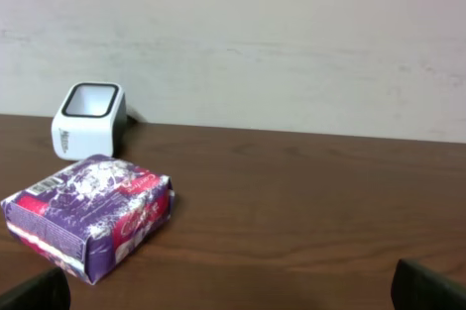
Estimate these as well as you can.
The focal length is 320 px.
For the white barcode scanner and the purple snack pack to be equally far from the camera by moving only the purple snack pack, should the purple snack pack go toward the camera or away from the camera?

away from the camera

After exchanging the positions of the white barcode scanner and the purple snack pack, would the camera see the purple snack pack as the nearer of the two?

no

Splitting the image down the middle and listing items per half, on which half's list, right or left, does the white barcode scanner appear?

left

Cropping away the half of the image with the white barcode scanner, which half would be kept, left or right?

right

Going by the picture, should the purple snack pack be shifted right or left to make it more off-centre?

left

